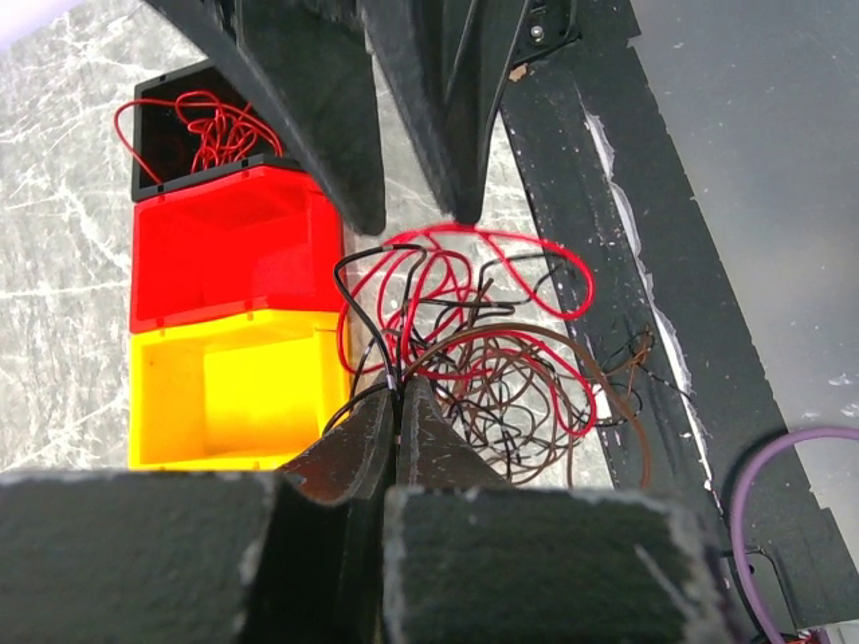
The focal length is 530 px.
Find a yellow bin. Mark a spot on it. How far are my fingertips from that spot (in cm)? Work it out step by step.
Where the fingertips would meet: pixel (406, 387), depth ≈ 14.9 cm
Yellow bin: pixel (236, 392), depth ≈ 49.5 cm
Forward = object depth − fingertip depth = 49.5 − 14.9 = 34.6 cm
Right of the fingertips ≈ -17.4 cm
Down from the fingertips ≈ 4.6 cm
Distance = √(forward² + right² + down²) = √(34.6² + (-17.4)² + 4.6²) = 39.0 cm
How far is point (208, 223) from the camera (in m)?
0.505
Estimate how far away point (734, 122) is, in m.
0.391
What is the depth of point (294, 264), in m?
0.497
